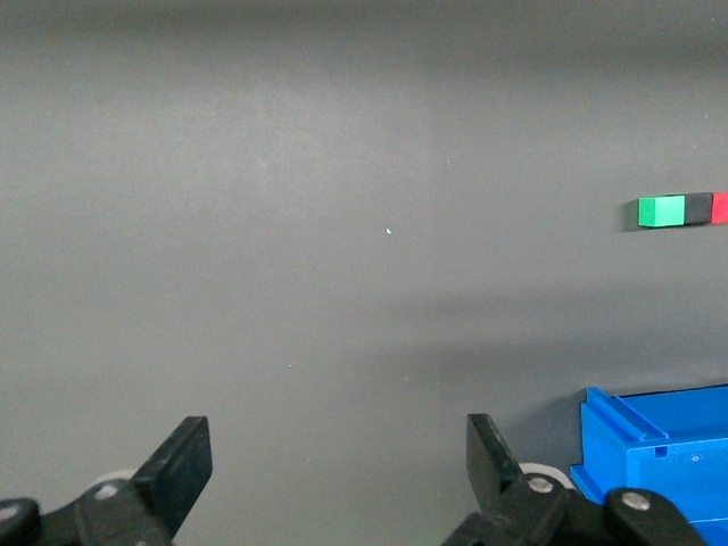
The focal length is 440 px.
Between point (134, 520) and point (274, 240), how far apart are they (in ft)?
1.63

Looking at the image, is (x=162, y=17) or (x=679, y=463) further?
(x=679, y=463)

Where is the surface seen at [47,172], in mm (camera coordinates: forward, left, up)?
(560, 411, 136)

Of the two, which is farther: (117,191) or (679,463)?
(679,463)

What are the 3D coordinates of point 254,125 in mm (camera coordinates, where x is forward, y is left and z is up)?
(550, 142, 191)

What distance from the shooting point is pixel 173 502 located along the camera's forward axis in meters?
0.12

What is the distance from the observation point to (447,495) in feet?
2.06

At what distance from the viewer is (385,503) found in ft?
2.06

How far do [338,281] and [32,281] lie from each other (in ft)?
1.34

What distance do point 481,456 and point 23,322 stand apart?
0.68 meters

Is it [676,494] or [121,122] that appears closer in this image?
[121,122]

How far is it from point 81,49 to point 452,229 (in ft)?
1.67

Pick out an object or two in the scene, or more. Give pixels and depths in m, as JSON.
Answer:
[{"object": "bin", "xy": [648, 438], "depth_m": 0.479}]

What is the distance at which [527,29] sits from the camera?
53.1cm

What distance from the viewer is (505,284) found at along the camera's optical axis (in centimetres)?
58.0

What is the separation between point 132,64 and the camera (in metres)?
0.54

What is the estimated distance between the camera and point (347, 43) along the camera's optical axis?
1.751 ft

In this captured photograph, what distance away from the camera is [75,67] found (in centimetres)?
53.9
